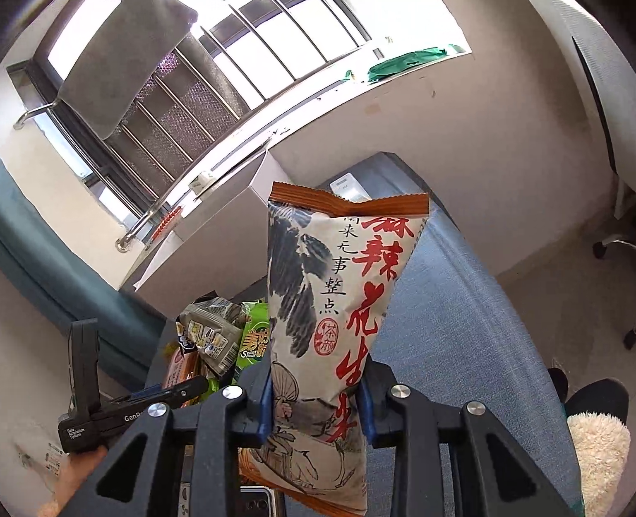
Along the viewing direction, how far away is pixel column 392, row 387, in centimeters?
Along the camera's viewing axis, pixel column 392, row 387 is 7.5 cm out.

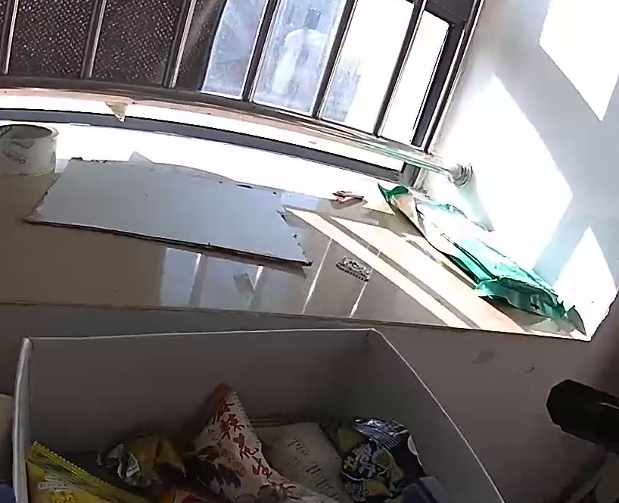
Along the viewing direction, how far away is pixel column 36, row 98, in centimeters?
Along the camera's viewing axis, pixel column 36, row 98 is 67.7 cm out.

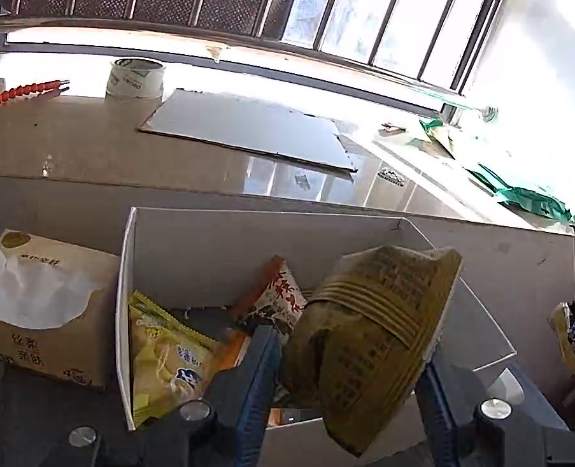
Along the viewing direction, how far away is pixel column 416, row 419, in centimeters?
Along the camera's viewing axis, pixel column 416, row 419 is 25.8 cm out.

